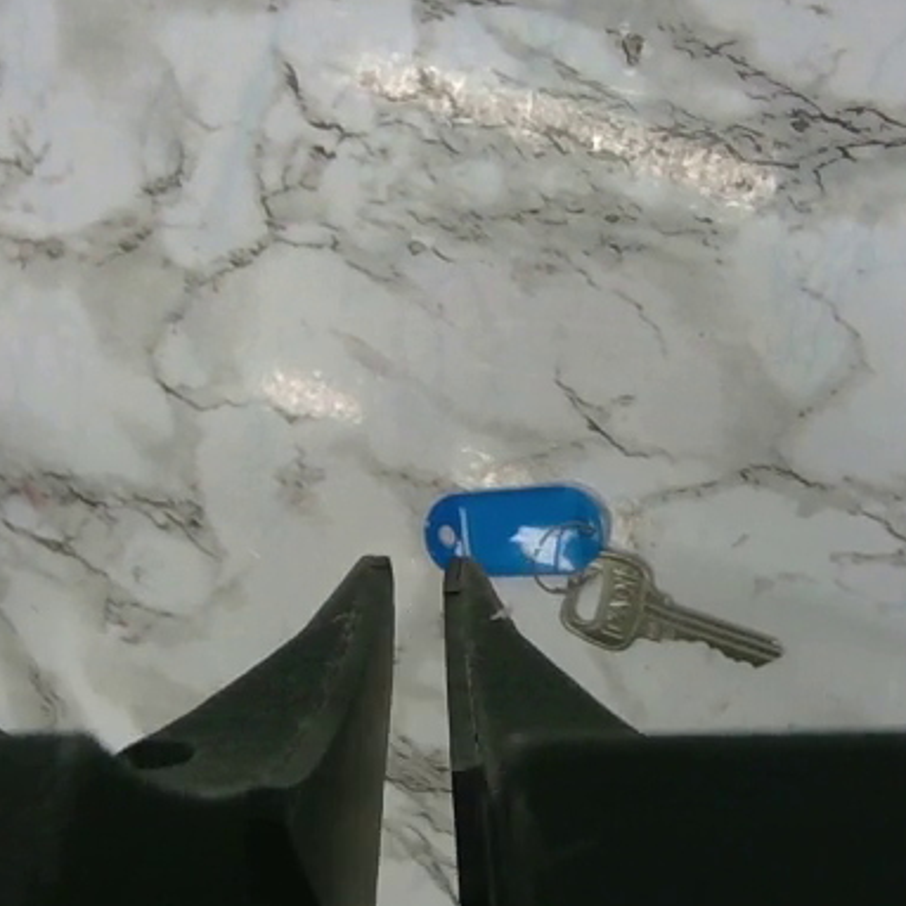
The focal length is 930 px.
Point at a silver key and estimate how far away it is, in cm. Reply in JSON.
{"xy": [630, 613], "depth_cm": 22.9}
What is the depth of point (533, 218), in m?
0.225
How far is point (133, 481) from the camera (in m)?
0.288
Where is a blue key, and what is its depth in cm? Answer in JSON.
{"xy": [540, 531], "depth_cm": 22.4}
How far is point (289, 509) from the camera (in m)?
0.266
